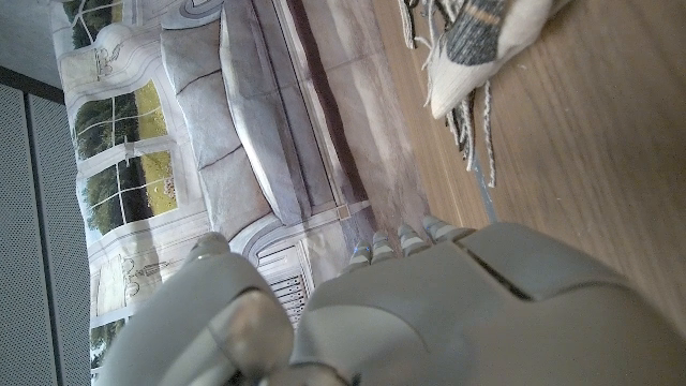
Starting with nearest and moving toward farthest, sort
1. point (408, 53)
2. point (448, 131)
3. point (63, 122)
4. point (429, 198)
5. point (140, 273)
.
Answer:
point (448, 131)
point (408, 53)
point (429, 198)
point (140, 273)
point (63, 122)

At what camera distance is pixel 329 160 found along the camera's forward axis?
1.712 ft

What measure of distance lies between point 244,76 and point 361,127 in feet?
1.00

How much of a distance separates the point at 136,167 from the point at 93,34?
42.9 cm

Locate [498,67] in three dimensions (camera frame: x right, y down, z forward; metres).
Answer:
(0.103, -0.077, 0.152)

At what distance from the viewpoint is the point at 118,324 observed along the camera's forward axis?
1.770 ft

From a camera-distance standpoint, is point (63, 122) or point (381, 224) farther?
point (63, 122)

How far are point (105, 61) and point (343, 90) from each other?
0.70 m

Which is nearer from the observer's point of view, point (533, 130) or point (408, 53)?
point (533, 130)

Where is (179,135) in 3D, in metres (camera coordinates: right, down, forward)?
(-0.410, -0.151, 0.618)

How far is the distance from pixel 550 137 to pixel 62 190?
1666mm

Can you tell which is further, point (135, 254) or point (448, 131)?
point (135, 254)

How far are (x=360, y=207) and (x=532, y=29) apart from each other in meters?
0.40

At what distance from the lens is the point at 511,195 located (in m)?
0.20

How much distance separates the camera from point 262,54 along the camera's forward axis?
58.6 cm

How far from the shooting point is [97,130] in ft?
2.01

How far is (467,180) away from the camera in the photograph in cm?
28.2

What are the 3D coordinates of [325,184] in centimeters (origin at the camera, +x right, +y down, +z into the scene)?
(-2.7, -2.8, 51.1)

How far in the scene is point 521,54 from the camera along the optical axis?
0.15 meters

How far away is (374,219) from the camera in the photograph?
0.50m

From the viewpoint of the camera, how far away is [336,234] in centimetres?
49.7

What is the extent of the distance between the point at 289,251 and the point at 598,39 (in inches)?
19.15

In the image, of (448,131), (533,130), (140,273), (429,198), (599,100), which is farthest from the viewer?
(140,273)
